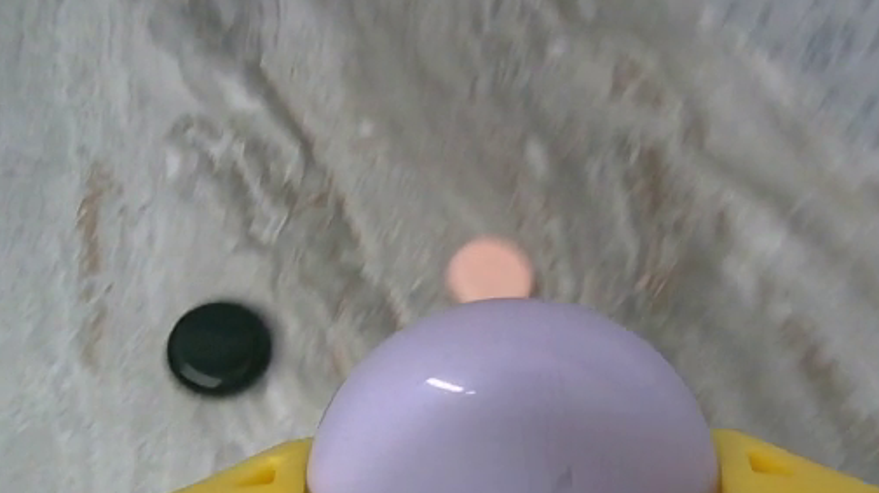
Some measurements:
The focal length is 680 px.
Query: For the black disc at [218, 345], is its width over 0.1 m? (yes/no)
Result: no
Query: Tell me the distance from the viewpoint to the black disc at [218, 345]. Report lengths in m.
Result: Depth: 0.326 m.
